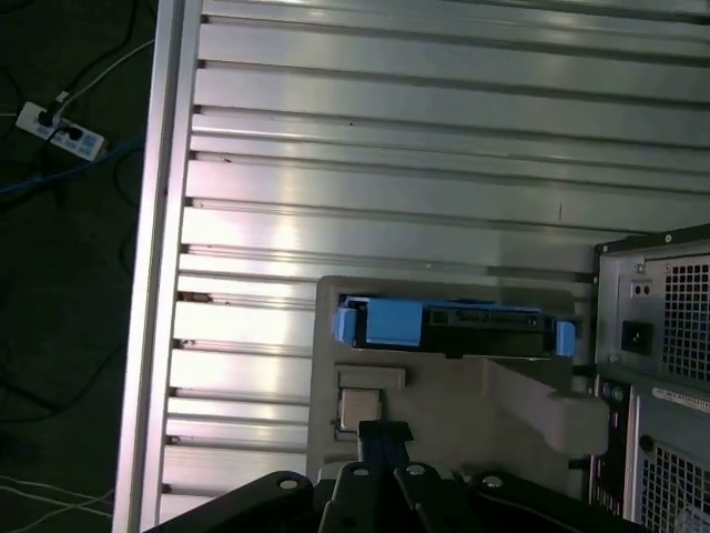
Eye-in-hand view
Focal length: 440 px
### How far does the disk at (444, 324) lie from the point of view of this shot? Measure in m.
Approximately 0.217 metres

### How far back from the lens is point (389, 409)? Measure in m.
Approximately 0.360 metres

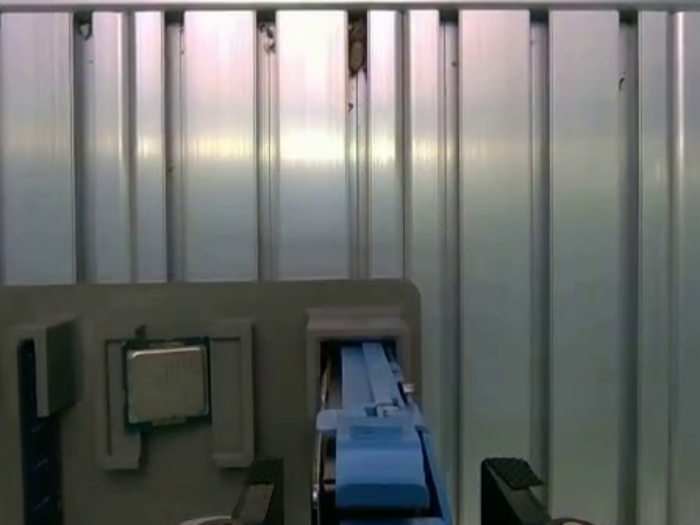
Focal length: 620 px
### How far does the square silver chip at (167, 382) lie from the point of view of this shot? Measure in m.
Approximately 0.256 metres

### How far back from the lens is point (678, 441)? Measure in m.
Approximately 0.280 metres

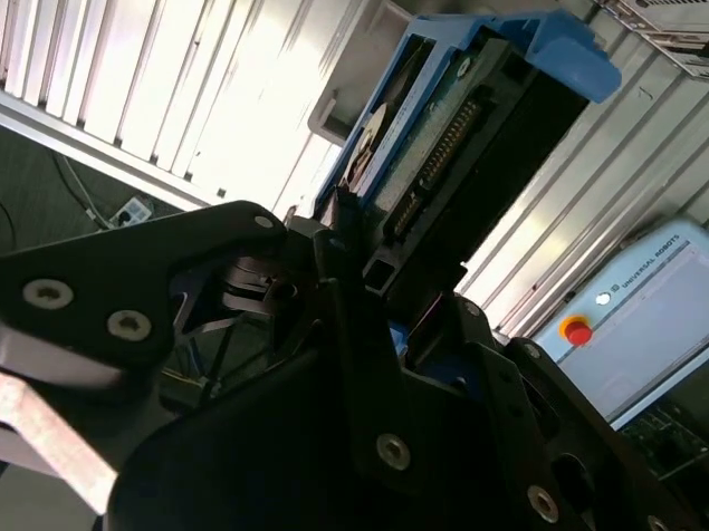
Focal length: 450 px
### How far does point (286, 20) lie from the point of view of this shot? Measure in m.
Approximately 0.418 metres

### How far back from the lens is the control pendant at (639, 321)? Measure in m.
Approximately 0.557 metres

